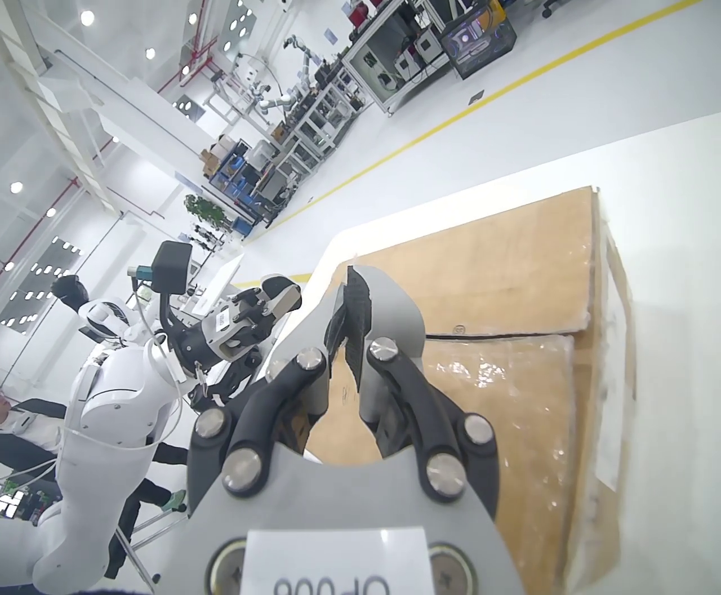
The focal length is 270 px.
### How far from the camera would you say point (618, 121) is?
Roughly 1047 mm.

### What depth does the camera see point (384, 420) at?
About 86 mm from the camera.

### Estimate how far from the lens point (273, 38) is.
Depth: 5003 mm.

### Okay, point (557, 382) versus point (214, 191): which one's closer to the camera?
Looks like point (557, 382).

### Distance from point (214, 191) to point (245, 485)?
I get 6178 mm.

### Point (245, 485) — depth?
It's roughly 53 mm from the lens.

